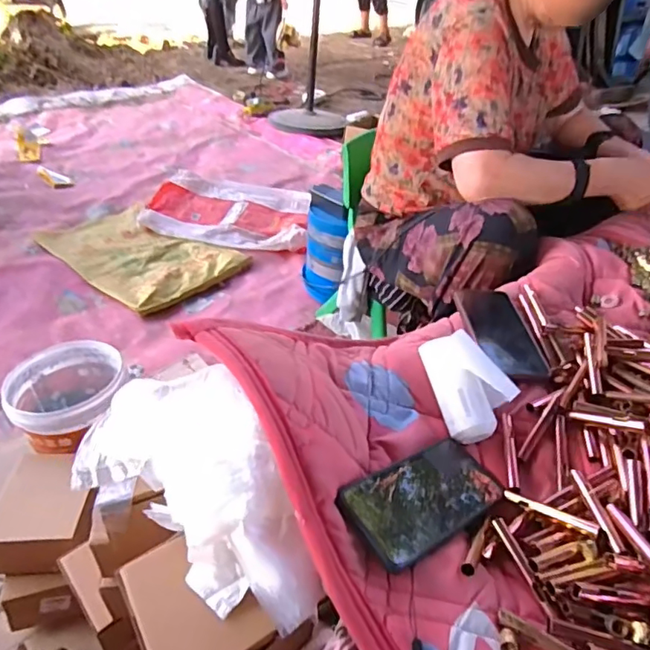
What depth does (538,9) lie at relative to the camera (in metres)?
0.869

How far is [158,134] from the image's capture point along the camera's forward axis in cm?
249.9

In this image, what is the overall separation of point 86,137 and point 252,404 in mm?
2408

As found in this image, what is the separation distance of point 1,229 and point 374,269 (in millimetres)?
1354

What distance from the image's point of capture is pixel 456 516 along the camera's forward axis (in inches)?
17.77

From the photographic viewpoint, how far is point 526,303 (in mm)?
677

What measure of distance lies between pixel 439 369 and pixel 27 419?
0.737 m

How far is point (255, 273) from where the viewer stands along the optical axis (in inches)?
65.37

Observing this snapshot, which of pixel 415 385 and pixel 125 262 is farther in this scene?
pixel 125 262

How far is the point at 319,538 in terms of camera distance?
38.2 cm

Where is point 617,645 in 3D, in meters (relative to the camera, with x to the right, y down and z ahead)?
(0.200, 0.219, 0.360)

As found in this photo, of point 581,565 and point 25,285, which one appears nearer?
point 581,565

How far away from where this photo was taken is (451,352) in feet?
1.756

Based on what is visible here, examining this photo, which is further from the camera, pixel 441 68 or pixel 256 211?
pixel 256 211

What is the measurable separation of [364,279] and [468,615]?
2.855 feet

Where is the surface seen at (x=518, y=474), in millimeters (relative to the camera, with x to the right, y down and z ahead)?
(185, 142, 504)

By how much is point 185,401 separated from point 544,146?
1033mm

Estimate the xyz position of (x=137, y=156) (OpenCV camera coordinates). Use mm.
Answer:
(-787, -709, 2221)

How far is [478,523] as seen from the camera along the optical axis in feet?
1.491

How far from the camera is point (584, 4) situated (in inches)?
32.66

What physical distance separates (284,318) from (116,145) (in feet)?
4.612

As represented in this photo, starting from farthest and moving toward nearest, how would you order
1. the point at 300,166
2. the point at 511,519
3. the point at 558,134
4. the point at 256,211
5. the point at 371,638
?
the point at 300,166 > the point at 256,211 > the point at 558,134 > the point at 511,519 > the point at 371,638

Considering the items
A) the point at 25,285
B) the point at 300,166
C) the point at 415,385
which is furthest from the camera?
the point at 300,166
